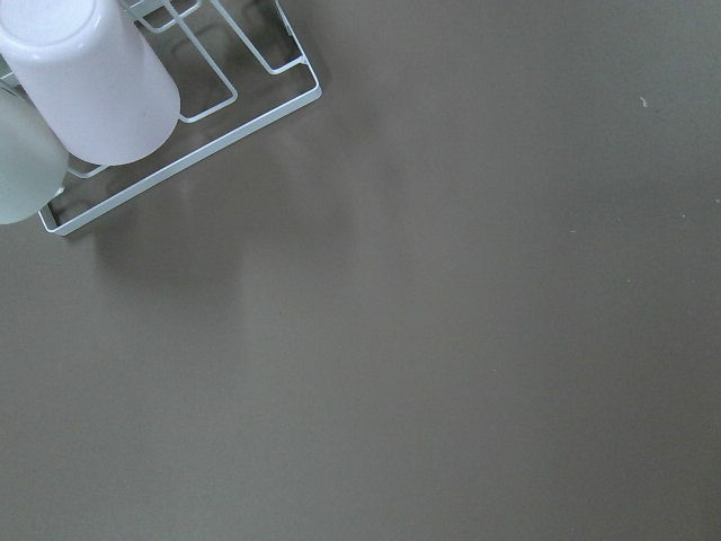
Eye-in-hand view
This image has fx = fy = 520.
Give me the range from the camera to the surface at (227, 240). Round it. The surface at (227, 240) sits 39 cm from the camera.
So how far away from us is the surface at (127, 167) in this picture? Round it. In this image, the depth of the surface at (127, 167) is roughly 40 cm.
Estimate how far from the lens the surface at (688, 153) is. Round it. The camera sees the surface at (688, 153) at a depth of 36 cm.
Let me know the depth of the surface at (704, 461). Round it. The z-distance from the camera to the surface at (704, 461) is 34 cm.
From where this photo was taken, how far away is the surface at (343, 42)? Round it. The depth of the surface at (343, 42) is 39 cm.
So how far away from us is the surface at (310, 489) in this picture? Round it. From the lens, the surface at (310, 489) is about 36 cm away.
